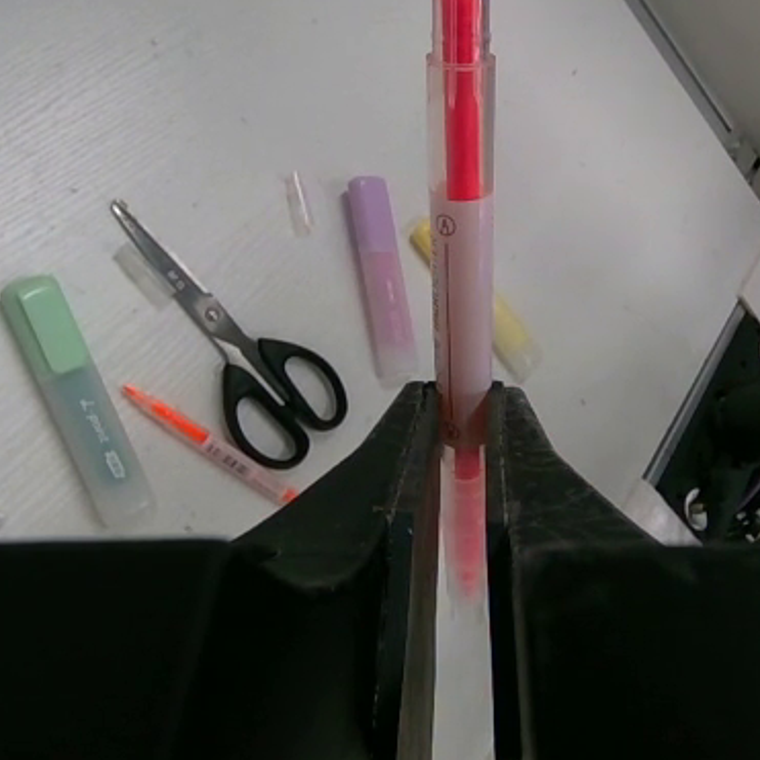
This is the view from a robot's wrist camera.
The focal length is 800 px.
(1) Would the claim 'the green highlighter at column 33, row 302 sits to the left of the pink highlighter at column 369, row 203 from the camera's view' be a mistake?
Solution: no
(2) In a left-right mirrored copy of the photo, which side of the thin orange pen at column 171, row 418 is the pink highlighter at column 369, row 203 on, left or right?
Solution: left
(3) In a selfie-style mirrored version of this photo, is the thin orange pen at column 171, row 418 on the right side?
Solution: yes
(4) With y growing downward, would a filter keeping objects whose y is smaller than the y of the thin orange pen at column 171, row 418 keep the green highlighter at column 33, row 302?
Solution: yes
